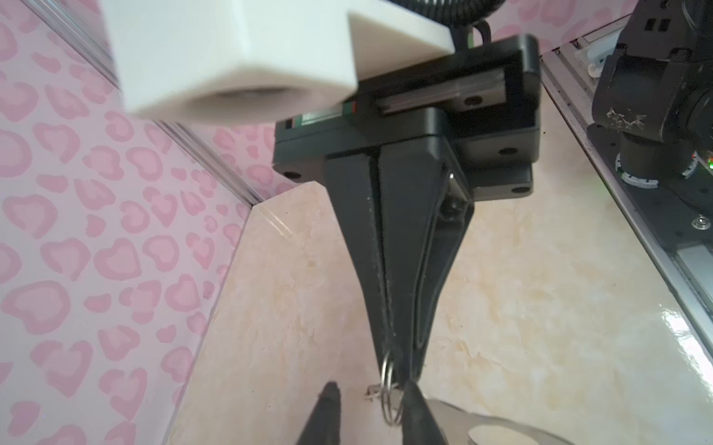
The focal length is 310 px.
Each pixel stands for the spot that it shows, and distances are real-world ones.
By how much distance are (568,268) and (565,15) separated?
0.452 meters

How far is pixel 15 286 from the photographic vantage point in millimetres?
458

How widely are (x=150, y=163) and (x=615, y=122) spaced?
30.83 inches

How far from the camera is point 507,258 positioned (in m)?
0.394

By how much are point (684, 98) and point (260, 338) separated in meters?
0.602

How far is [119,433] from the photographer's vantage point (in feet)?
1.670

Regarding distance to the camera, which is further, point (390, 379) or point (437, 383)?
point (437, 383)

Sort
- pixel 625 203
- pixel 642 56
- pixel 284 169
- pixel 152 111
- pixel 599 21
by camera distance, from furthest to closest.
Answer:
pixel 599 21 > pixel 625 203 > pixel 642 56 > pixel 284 169 > pixel 152 111

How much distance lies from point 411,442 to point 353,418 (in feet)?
1.177

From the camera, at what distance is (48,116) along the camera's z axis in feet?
1.786

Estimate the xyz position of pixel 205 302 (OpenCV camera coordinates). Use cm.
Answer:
(-32.5, 16.1, 69.7)

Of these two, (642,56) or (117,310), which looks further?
(117,310)

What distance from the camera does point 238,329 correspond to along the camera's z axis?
59.3 cm

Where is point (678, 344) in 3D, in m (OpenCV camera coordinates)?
(0.285, 0.101, 0.267)

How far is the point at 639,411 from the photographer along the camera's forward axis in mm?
258

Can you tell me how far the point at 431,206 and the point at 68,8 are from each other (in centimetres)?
81.4

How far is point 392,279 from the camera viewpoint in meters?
0.107

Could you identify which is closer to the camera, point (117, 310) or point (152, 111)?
point (152, 111)

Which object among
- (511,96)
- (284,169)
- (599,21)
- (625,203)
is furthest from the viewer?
(599,21)

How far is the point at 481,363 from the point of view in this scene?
0.342m

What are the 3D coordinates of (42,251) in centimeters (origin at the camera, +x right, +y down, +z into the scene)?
(-47.3, 4.0, 49.2)

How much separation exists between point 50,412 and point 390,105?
0.622 meters

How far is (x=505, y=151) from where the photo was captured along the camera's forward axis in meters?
0.120
